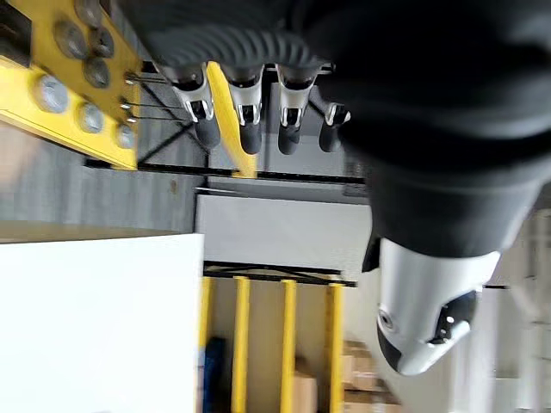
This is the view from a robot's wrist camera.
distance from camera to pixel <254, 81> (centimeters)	12.0
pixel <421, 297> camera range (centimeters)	13.0
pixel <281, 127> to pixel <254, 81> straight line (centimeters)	6.5
